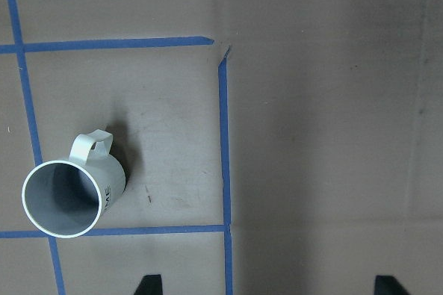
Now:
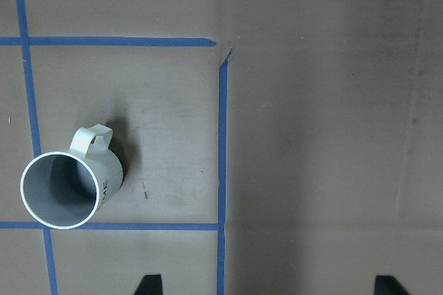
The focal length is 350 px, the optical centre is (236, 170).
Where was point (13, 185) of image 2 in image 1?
[14, 195]
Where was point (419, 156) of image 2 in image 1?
[427, 147]
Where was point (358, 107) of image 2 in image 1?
[362, 100]
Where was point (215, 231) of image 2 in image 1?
[221, 233]
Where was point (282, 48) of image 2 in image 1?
[281, 43]
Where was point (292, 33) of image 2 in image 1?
[291, 27]
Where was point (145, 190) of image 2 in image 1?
[148, 194]
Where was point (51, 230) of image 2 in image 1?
[56, 238]
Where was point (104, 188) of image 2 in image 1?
[107, 194]
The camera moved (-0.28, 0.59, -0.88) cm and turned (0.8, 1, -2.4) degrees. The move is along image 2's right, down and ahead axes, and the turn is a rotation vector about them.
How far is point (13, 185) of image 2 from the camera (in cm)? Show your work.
Match in image 1: (14, 195)
Lens distortion: small
With the camera's turn undone = (14, 195) rotated by (-0.8, -1, 2.4) degrees = (4, 191)
Disparity in x = 4 - 13 = -9 px, too small to triangulate
Depth by eye ~ 46.3 cm
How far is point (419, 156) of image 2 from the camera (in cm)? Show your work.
Match in image 1: (427, 147)
Lens distortion: small
With the camera's turn undone = (427, 147) rotated by (-0.8, -1, 2.4) degrees = (420, 160)
Disparity in y = 160 - 156 = 4 px, too small to triangulate
Depth by eye ~ 45.7 cm
